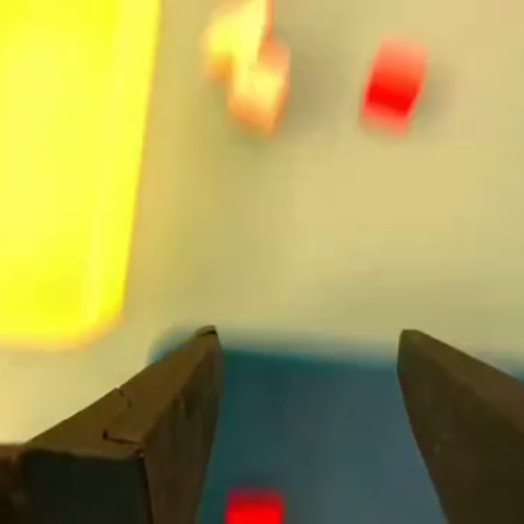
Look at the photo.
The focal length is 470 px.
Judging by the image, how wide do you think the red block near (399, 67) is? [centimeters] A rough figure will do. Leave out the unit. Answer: 3
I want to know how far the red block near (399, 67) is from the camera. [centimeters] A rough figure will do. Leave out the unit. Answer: 27
